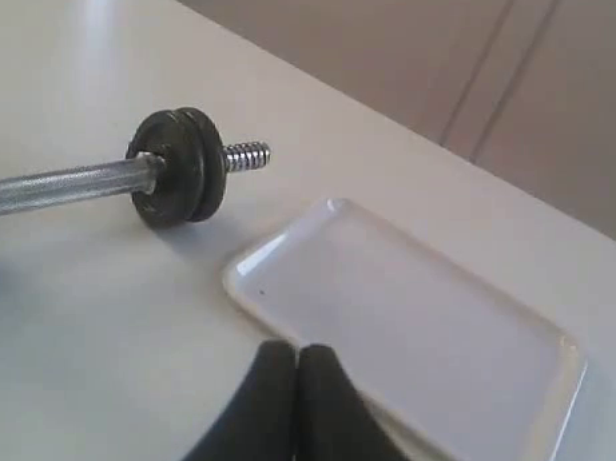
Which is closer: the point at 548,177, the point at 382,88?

The point at 548,177 is closer.

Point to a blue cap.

I don't see the blue cap anywhere in the frame.

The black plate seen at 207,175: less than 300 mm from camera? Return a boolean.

False

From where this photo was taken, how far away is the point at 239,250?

Estimated at 530 mm.

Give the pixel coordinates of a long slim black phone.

The camera can't see the long slim black phone from here.

